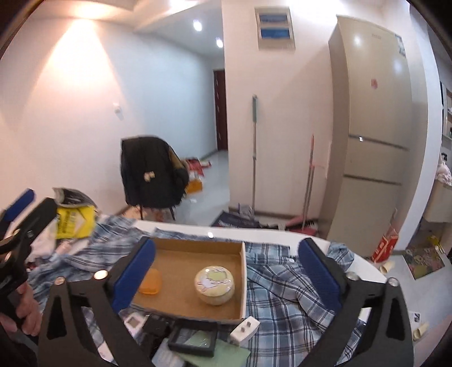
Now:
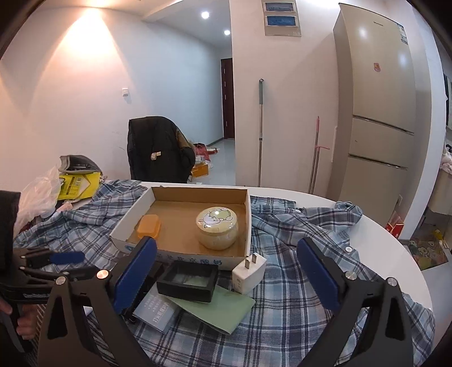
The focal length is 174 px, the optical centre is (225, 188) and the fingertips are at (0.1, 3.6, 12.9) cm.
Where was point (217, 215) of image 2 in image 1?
[214, 277]
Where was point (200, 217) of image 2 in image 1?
[198, 279]
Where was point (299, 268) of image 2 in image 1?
[289, 321]
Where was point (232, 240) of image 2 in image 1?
[229, 298]
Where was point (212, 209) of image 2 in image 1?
[209, 268]
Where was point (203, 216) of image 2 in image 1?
[201, 278]
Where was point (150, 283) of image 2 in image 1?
[160, 340]
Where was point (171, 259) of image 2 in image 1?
[175, 317]
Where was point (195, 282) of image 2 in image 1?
[199, 339]
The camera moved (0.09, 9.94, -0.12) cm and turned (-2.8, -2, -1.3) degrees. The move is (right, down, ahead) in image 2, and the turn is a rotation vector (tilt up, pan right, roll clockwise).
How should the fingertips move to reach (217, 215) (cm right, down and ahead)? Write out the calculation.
Same point in image 1: (214, 277)
Lens distortion: too large to triangulate
Estimated depth ≈ 29.1 cm
Right of the camera = (x - centre x) * depth / focal length = (217 - 225) * 29.1 / 174 = -1.3 cm
Down from the camera = (y - centre y) * depth / focal length = (215 - 188) * 29.1 / 174 = 4.5 cm
From the fingertips = (right, down, depth) - fingertips = (-1.3, 4.5, 29.1) - (0.1, 3.6, 12.9) = (-1.4, 0.9, 16.2) cm
If I closed now, would that point be between the fingertips? no
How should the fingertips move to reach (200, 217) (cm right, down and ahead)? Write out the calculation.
Same point in image 1: (198, 279)
Lens distortion: too large to triangulate
Estimated depth ≈ 29.0 cm
Right of the camera = (x - centre x) * depth / focal length = (200 - 225) * 29.0 / 174 = -4.2 cm
Down from the camera = (y - centre y) * depth / focal length = (217 - 188) * 29.0 / 174 = 4.8 cm
From the fingertips = (right, down, depth) - fingertips = (-4.2, 4.8, 29.0) - (0.1, 3.6, 12.9) = (-4.3, 1.2, 16.1) cm
If I closed now, would that point be between the fingertips? no
